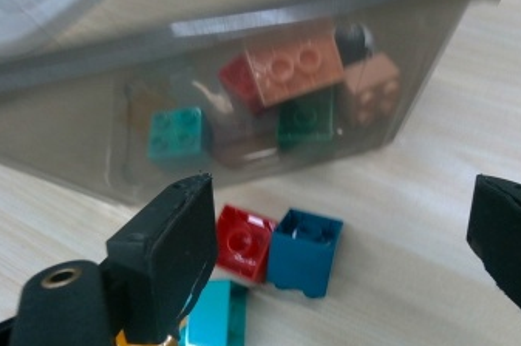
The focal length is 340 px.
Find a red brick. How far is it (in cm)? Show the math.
Pixel: (243, 243)
Edge pixels: (235, 273), (249, 211)
Apparent span = √((249 − 235)² + (273 − 211)²) = 64 px
Physical span ≈ 3.2 cm
Depth = focal length × physical span ÷ apparent span = 340 × 3.2 ÷ 64 = 17.0 cm
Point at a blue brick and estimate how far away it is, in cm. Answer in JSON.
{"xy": [305, 249], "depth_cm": 16.1}
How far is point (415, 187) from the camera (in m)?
0.20
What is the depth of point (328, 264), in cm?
16.0
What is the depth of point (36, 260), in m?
0.20
